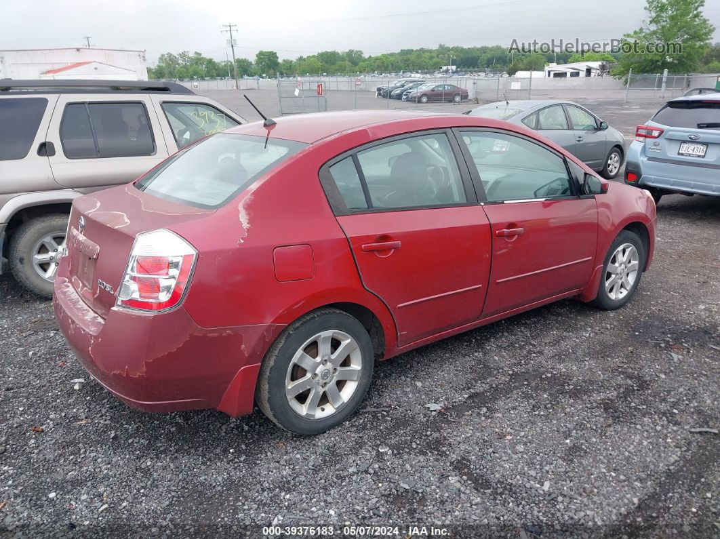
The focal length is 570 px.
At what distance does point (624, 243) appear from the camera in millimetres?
4648

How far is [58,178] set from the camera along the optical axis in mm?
5062

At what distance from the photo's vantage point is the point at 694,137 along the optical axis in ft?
24.1

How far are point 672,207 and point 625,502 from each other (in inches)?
296

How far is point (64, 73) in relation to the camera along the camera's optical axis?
1609 inches

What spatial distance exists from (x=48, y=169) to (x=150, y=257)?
3.15m

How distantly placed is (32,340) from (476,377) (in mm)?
3328

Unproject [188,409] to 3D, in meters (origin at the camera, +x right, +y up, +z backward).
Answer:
(-0.84, -0.68, -2.77)

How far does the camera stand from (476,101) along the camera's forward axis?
130ft

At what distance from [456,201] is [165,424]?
218cm

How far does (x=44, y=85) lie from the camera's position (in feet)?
17.4

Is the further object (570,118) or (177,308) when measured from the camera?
(570,118)

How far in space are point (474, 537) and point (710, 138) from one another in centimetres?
675

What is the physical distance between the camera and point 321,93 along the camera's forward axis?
78.0 feet

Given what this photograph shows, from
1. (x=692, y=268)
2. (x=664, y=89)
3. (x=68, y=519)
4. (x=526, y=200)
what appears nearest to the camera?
(x=68, y=519)

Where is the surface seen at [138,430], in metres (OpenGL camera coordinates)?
(-1.24, -0.90, -3.18)

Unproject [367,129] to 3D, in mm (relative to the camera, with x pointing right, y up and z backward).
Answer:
(45, 805, -3262)

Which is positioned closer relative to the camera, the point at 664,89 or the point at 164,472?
the point at 164,472

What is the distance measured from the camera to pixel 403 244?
3191mm

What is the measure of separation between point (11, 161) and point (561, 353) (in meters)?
4.76

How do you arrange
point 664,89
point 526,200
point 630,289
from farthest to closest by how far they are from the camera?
point 664,89
point 630,289
point 526,200

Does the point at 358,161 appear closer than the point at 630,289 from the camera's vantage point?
Yes

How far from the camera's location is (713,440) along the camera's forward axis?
3.06 meters
